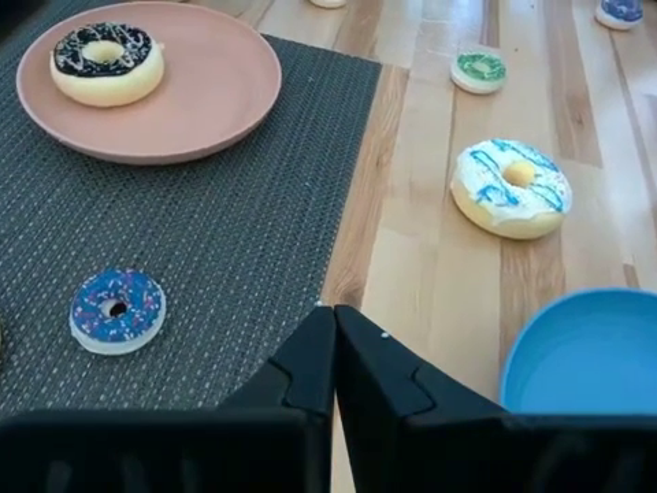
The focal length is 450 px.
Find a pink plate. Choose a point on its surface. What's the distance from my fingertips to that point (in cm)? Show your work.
Where the fingertips would meet: at (337, 328), depth ≈ 11.0 cm
Pink plate: at (208, 103), depth ≈ 35.2 cm
Forward = object depth - fingertip depth = 35.2 - 11.0 = 24.2 cm
Right of the fingertips ≈ -8.0 cm
Down from the fingertips ≈ -13.7 cm
Total distance = sqrt(forward^2 + right^2 + down^2) = sqrt(24.2^2 + (-8.0)^2 + (-13.7)^2) = 28.9 cm
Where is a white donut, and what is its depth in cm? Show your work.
Location: (509, 186)
Edge pixels: (457, 163), (562, 215)
Size in pixels = sqrt((562 - 457)^2 + (215 - 163)^2) = 117 px
Actual size ≈ 7.8 cm
Depth = focal length * actual size / size in pixels = 450 * 7.8 / 117 = 30.0 cm
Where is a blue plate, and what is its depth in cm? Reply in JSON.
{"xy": [623, 351], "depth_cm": 26.3}
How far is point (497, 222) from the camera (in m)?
0.30
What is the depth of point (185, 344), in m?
0.24
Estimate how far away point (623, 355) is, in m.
0.26
